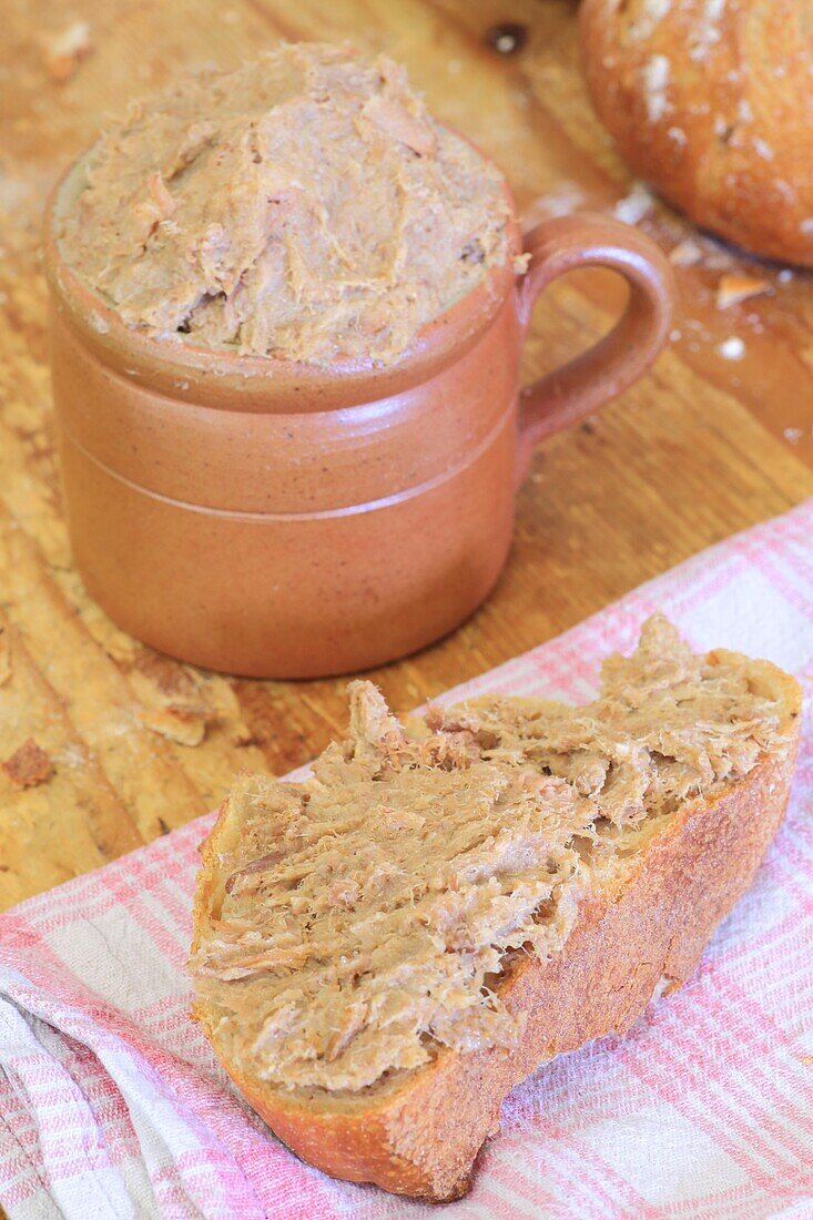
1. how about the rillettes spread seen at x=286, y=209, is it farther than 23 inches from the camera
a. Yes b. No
b. No
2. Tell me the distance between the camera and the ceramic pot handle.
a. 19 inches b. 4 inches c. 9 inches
a. 19 inches
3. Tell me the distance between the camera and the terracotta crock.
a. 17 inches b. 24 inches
a. 17 inches
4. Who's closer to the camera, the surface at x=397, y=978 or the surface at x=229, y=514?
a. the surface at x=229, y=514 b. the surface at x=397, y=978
b. the surface at x=397, y=978
